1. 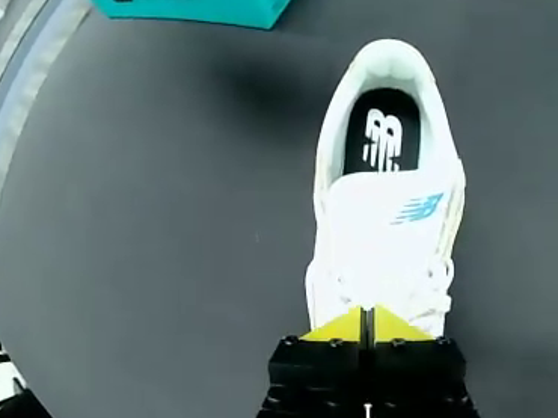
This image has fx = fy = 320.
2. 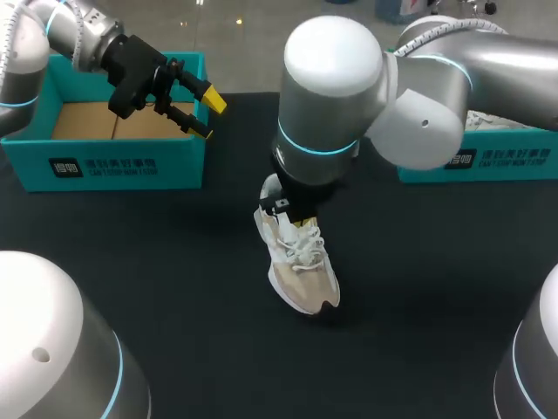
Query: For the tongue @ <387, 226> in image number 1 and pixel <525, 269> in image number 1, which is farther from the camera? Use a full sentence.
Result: Out of the tongue @ <387, 226> in image number 1 and pixel <525, 269> in image number 1, the one further from the camera is pixel <525, 269> in image number 1.
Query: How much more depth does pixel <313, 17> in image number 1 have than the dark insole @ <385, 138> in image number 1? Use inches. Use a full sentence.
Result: The distance from the camera to pixel <313, 17> in image number 1 exceeds that to the dark insole @ <385, 138> in image number 1 by 3.5 inches.
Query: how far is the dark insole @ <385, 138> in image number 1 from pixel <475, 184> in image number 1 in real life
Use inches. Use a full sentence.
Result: Pixel <475, 184> in image number 1 and the dark insole @ <385, 138> in image number 1 sit about 3.9 inches from each other.
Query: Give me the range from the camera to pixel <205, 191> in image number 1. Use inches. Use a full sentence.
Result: From the look of it, pixel <205, 191> in image number 1 is 12.4 inches from the camera.
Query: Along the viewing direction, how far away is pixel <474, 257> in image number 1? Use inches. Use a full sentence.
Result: Pixel <474, 257> in image number 1 sits 9.2 inches from the camera.
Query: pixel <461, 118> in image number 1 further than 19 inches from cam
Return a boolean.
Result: false
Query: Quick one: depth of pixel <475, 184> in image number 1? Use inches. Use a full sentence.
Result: Pixel <475, 184> in image number 1 is at a depth of 9.6 inches.
